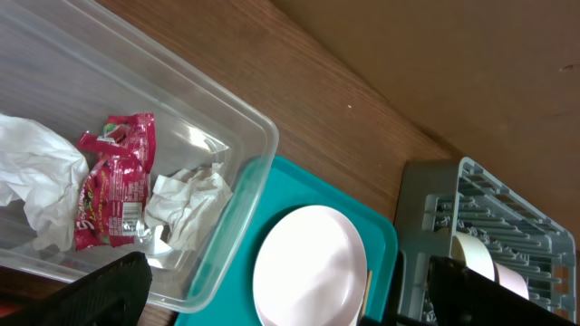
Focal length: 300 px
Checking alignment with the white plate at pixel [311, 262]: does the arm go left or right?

right

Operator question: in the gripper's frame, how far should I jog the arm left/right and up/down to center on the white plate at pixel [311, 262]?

right: 2.8 cm, down: 23.2 cm

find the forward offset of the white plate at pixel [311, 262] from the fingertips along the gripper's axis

23.8 cm

